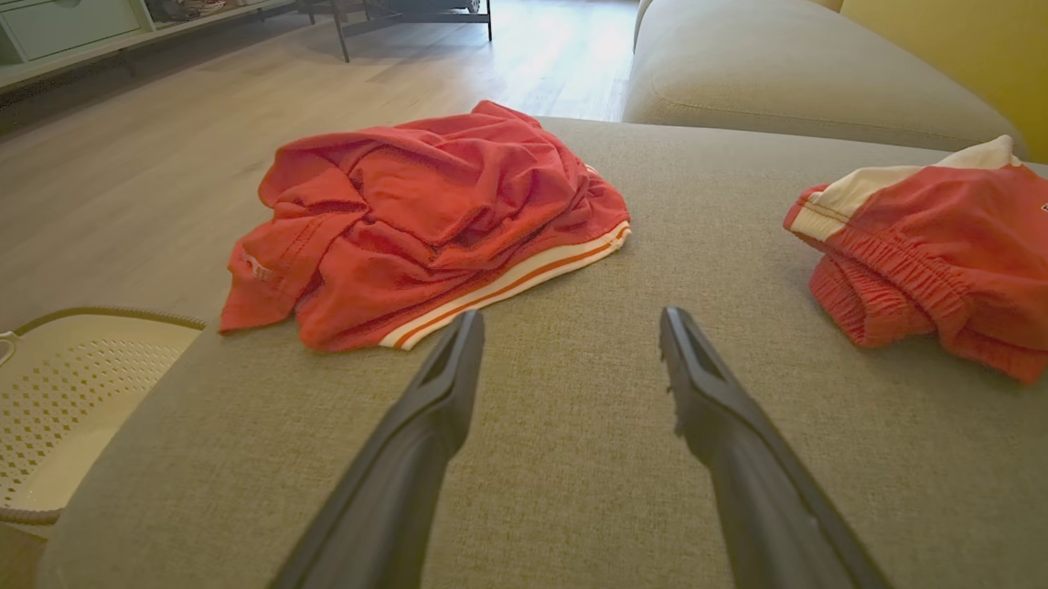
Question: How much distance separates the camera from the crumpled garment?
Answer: 25.1 cm

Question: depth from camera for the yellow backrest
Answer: 66.6 cm

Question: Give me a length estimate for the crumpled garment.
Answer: 22.6 cm

